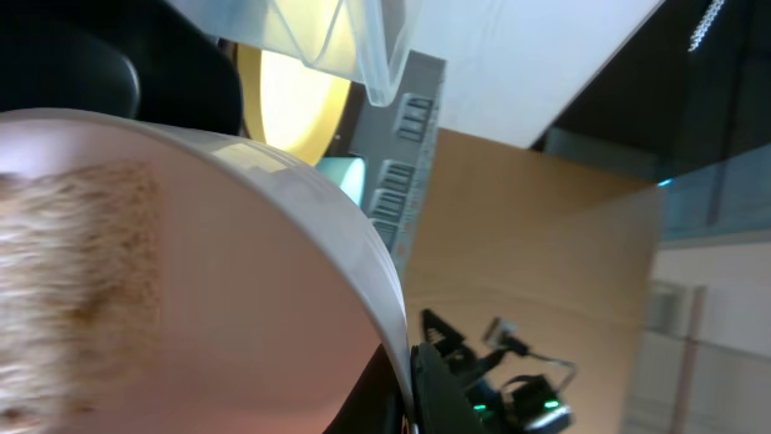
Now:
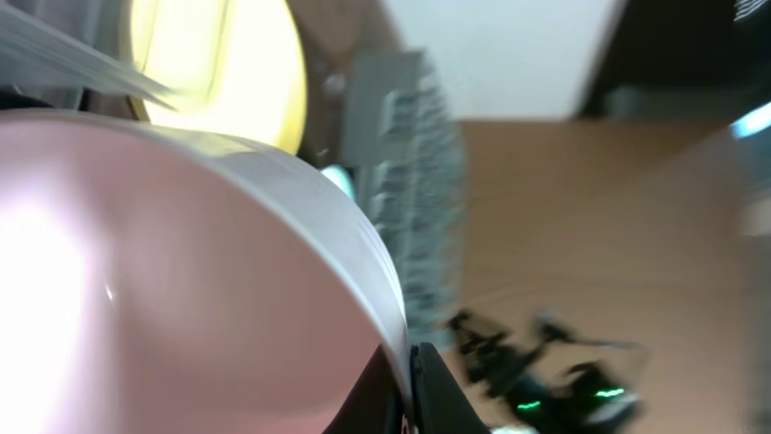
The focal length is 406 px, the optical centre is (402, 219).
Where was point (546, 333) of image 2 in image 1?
[504, 344]
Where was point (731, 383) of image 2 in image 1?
[615, 401]
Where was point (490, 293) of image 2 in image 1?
[428, 296]
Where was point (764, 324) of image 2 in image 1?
[647, 355]
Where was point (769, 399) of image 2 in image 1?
[638, 416]
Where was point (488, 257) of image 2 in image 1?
[433, 261]
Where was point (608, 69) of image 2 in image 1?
[576, 114]
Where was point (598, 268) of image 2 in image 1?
[528, 288]
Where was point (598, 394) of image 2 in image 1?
[545, 405]
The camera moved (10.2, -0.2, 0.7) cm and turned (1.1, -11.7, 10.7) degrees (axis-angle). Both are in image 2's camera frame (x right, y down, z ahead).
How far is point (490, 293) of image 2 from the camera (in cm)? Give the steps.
In image 1: (428, 296)
Lens distortion: small
Corrected for the turn = (428, 296) rotated by (-1.1, 11.7, -10.7) degrees = (529, 293)
Disparity in x = 529 − 490 = 39 px
Pixels from centre = 529 − 402 = 127 px
Depth = (focal length × move right − pixels from centre × move ahead) / disparity = (406 × 10.2 − 127 × 0.7) / 39 = (4141.2 − 88.9) / 39 = 4052.3 / 39 = 103.9 cm
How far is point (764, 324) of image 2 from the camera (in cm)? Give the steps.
In image 1: (647, 355)
Lens distortion: small
Corrected for the turn = (647, 355) rotated by (-1.1, 11.7, -10.7) degrees = (808, 323)
Disparity in x = 808 − 764 = 44 px
Pixels from centre = 808 − 402 = 406 px
Depth = (focal length × move right − pixels from centre × move ahead) / disparity = (406 × 10.2 − 406 × 0.7) / 44 = (4141.2 − 284.2) / 44 = 3857 / 44 = 87.7 cm
